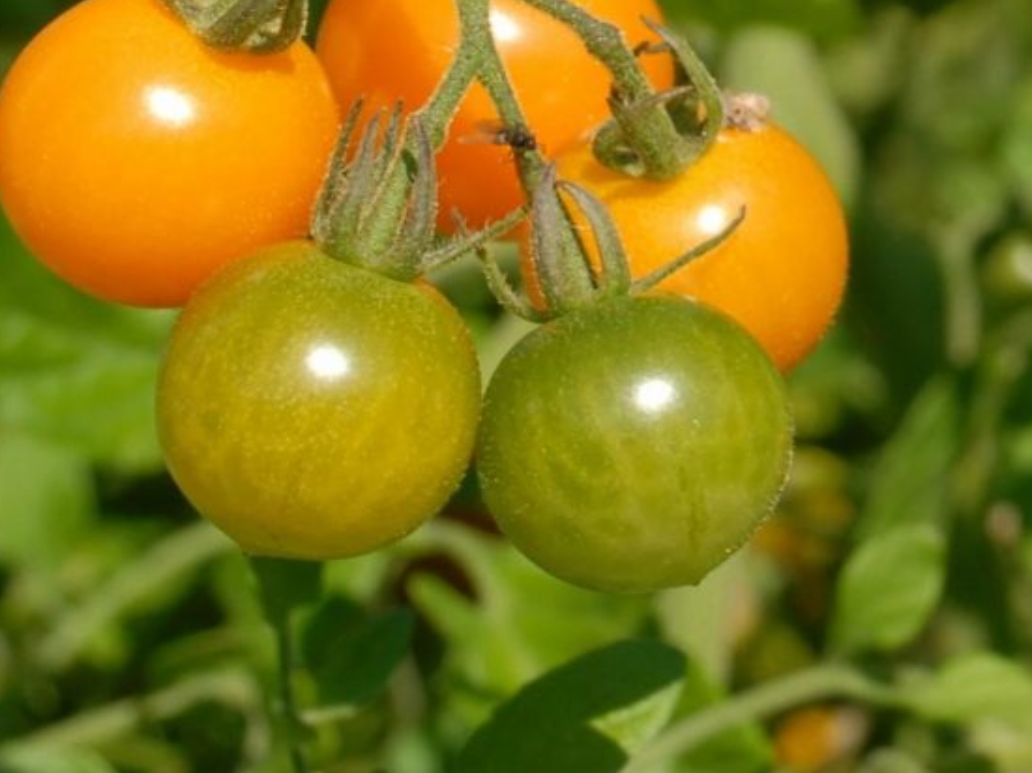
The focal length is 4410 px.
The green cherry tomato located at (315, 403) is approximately 0.022 meters in width.
